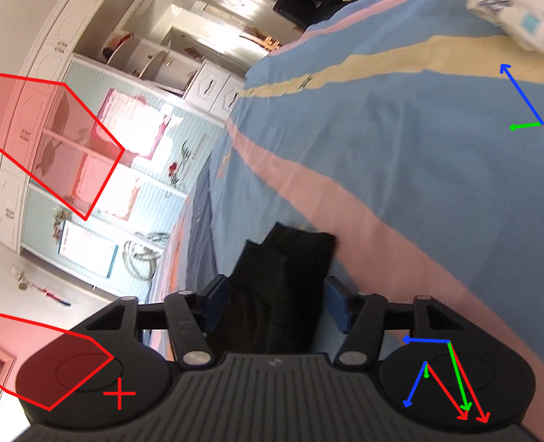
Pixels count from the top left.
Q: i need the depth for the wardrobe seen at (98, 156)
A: Approximately 1889 mm.
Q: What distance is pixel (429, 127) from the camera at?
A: Approximately 133 mm.
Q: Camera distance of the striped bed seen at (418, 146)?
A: Approximately 138 mm.
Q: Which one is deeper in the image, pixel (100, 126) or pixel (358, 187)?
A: Pixel (100, 126).
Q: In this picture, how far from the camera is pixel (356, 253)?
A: Approximately 157 mm.
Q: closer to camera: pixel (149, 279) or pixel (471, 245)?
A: Pixel (471, 245).
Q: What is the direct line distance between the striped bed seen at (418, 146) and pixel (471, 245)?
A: Approximately 73 mm.
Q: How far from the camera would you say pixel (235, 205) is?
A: Approximately 446 mm.
